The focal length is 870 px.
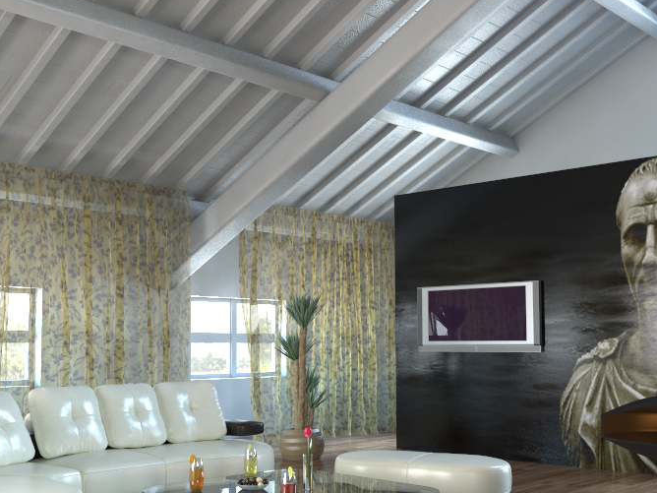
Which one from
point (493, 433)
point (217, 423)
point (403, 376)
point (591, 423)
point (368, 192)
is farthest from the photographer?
point (368, 192)

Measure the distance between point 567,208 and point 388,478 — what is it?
3.55m

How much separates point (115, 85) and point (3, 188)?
222 inches

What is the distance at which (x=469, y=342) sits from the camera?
8.30 metres

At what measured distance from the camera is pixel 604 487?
645 cm

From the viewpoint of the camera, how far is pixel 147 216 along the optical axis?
12764 millimetres

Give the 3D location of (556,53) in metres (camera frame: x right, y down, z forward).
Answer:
(2.26, -1.91, 8.85)

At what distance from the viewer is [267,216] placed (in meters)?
15.3

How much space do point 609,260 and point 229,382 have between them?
14.7ft

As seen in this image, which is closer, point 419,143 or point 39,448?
point 39,448

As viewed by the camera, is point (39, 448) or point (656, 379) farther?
point (656, 379)

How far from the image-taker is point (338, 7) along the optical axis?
7.14 meters

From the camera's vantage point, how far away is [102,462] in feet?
16.2

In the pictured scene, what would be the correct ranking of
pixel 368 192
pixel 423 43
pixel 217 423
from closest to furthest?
pixel 217 423
pixel 423 43
pixel 368 192

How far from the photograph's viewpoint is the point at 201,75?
717cm

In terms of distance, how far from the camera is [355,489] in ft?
14.7

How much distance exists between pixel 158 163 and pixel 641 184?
426 centimetres

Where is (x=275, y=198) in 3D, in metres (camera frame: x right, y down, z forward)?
(-0.50, -0.46, 8.36)

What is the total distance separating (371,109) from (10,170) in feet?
20.8

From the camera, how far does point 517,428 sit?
794 cm

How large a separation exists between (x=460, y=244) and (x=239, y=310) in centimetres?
303

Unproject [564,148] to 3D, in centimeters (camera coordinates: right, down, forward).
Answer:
(258, -107, 973)

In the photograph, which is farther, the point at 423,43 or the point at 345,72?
the point at 345,72
